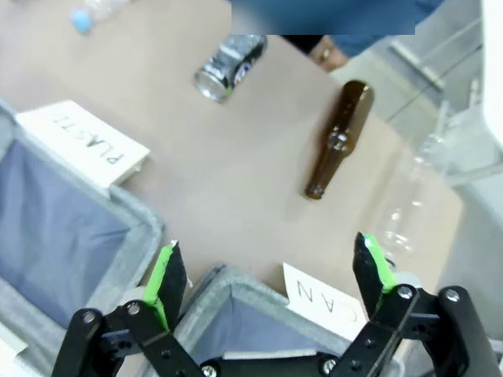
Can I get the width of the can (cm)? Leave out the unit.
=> 5.2
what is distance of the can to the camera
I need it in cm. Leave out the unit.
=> 40.5
